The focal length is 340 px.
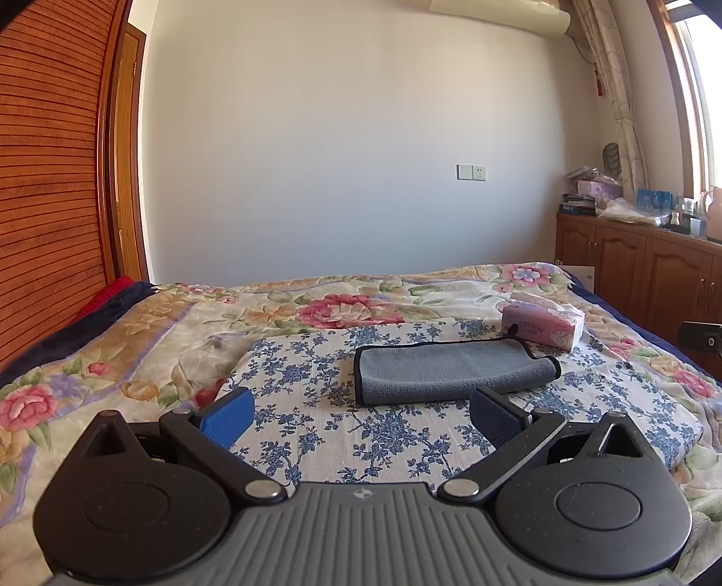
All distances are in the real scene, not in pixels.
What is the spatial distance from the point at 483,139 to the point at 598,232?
0.79 metres

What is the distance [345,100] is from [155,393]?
1.63 metres

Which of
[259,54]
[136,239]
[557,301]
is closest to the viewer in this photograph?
[557,301]

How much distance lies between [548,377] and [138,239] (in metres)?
1.98

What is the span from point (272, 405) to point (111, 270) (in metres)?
0.75

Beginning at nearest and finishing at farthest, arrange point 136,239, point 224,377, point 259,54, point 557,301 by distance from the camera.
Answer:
1. point 224,377
2. point 557,301
3. point 259,54
4. point 136,239

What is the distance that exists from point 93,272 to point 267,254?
1.09 metres

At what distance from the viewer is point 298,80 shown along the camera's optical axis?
56.54 inches

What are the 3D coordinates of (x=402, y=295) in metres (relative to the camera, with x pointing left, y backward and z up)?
(-0.107, -0.933, 0.047)

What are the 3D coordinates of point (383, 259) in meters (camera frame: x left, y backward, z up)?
(-0.101, -1.780, 0.283)

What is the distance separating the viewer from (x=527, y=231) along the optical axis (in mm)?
1756

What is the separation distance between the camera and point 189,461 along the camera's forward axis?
70mm

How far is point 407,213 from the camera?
67.23 inches

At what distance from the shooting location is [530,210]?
67.62 inches

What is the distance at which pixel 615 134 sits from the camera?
4.532 feet

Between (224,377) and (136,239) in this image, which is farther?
(136,239)

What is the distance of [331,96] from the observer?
148.3 centimetres

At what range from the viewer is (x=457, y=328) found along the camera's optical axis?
0.65 meters

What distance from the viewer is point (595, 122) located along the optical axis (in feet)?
4.96

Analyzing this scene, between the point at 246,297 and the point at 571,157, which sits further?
the point at 571,157

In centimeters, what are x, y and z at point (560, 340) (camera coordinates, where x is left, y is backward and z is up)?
(-34.7, -52.3, -4.9)

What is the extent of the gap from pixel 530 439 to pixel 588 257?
1833 mm

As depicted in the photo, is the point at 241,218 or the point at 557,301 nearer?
the point at 557,301
